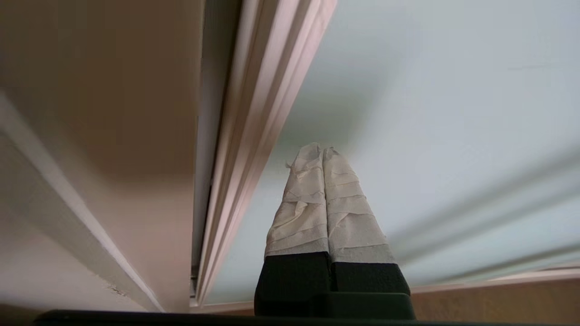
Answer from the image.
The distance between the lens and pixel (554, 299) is 45.3 inches.
